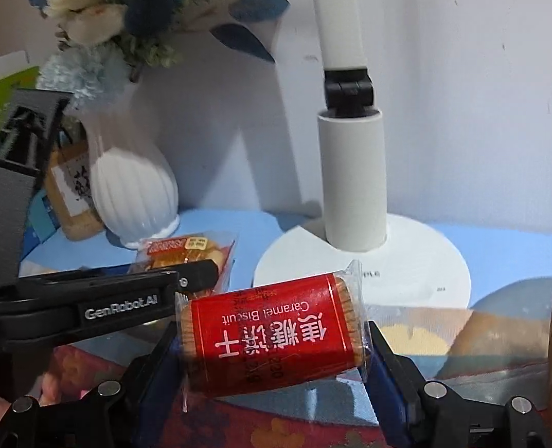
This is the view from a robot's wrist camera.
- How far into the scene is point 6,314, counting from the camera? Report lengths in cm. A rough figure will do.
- About 7 cm
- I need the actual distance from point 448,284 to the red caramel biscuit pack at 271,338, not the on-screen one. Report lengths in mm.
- About 151 mm
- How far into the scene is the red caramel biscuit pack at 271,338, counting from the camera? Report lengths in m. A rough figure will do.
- About 0.10 m
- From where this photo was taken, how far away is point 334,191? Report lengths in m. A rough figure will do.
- About 0.22 m
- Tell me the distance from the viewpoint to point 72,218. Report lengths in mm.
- About 352 mm
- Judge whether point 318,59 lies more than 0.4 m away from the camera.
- No
